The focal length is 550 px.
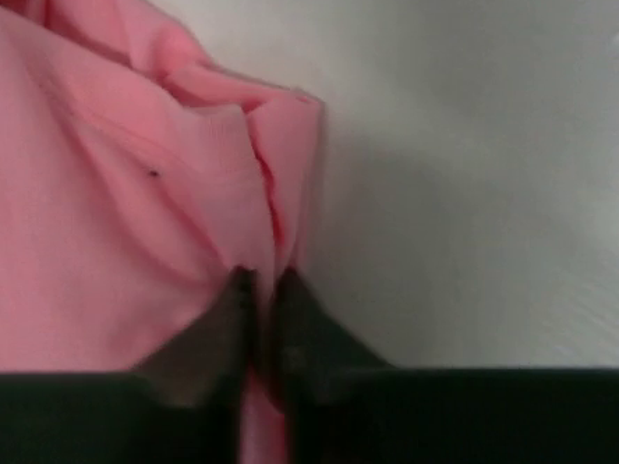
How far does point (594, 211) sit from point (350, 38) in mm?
67

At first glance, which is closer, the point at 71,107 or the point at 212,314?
the point at 212,314

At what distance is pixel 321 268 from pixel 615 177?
0.072 m

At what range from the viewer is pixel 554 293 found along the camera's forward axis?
0.421ft

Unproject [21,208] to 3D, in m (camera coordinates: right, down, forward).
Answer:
(-0.074, -0.006, 0.135)

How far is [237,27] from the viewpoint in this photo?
0.144m

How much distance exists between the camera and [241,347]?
94 mm

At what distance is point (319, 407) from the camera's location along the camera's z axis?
0.146 ft

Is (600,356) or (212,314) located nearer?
(212,314)

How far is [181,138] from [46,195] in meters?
0.038

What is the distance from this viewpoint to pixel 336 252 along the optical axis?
14.8cm

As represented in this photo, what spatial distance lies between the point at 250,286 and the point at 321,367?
47 millimetres

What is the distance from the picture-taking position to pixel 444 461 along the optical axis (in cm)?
3.2

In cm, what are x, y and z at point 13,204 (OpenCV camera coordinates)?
(-7.6, -0.7, 13.5)

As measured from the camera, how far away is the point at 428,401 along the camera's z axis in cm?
3.4

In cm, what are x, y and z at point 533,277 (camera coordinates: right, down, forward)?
(5.1, 1.0, 12.9)

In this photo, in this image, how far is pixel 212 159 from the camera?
0.131m

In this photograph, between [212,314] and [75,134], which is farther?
[75,134]

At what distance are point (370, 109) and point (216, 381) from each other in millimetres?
83

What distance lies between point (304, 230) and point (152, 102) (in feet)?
0.173

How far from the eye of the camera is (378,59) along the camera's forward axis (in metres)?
0.131
